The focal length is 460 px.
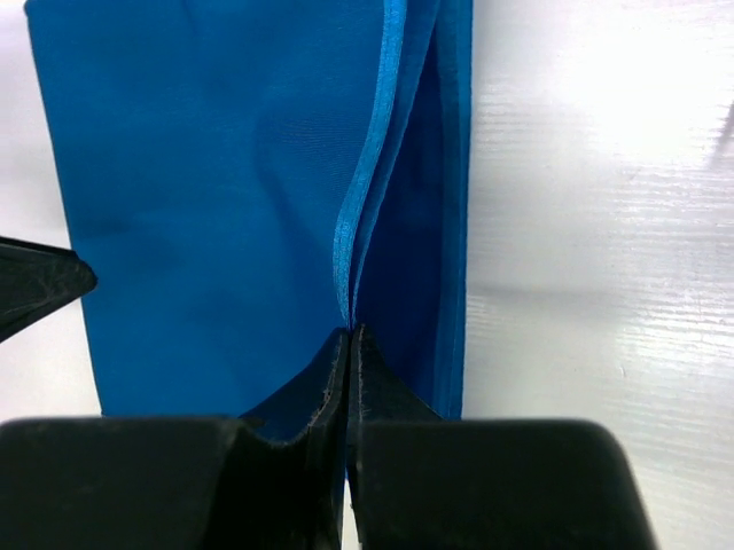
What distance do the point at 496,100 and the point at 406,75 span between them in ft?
0.12

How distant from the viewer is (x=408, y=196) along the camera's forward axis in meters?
0.18

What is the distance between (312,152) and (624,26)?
126 mm

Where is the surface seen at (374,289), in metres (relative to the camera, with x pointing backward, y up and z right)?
(-0.189, -0.005, 0.002)

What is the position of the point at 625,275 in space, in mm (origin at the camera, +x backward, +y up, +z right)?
(-170, 1, 97)

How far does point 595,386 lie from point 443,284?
0.247 feet

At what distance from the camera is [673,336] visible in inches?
6.69

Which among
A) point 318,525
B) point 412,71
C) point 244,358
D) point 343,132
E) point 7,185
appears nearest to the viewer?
point 318,525

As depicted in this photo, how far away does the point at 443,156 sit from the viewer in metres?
0.18

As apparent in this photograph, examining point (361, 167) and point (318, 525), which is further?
point (361, 167)

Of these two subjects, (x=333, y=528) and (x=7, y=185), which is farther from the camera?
(x=7, y=185)

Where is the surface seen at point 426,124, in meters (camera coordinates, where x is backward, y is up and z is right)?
(-0.177, 0.060, 0.022)

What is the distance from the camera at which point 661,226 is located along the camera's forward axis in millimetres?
162

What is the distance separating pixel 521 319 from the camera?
0.19 meters

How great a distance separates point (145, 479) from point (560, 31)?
181 millimetres

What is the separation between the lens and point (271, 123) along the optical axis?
20.5 cm

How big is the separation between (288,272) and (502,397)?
115 millimetres

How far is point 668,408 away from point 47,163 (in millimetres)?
351

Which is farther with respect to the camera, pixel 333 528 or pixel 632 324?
pixel 632 324

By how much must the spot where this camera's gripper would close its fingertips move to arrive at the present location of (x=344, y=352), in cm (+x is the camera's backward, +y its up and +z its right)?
(3.2, 0.0, -0.1)

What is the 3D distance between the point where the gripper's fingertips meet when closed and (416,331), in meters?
0.05

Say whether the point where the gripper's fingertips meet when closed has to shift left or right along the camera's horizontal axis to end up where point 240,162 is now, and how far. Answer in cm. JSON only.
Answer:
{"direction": "left", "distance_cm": 5.7}

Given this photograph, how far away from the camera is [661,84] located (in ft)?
0.49

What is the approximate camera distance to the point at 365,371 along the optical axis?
10.1 centimetres

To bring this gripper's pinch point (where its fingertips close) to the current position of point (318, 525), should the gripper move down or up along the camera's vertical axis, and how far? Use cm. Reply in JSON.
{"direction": "down", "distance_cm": 1.7}

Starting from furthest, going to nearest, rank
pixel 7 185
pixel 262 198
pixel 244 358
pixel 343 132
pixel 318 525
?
1. pixel 7 185
2. pixel 244 358
3. pixel 262 198
4. pixel 343 132
5. pixel 318 525

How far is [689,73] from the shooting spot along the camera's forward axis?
14.7cm
